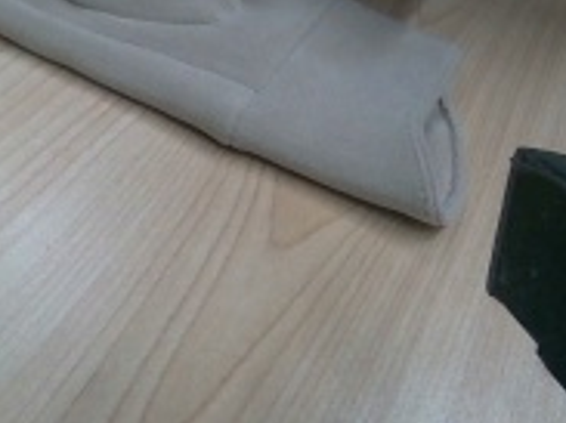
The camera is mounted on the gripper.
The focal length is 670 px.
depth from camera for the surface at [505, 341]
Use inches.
6.4 inches
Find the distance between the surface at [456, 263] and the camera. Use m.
0.175 metres
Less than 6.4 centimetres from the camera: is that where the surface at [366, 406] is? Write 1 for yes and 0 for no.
0
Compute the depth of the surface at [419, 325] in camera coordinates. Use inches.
6.3 inches
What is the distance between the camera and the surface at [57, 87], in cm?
18.2 centimetres
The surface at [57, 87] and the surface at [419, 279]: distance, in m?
0.109 metres
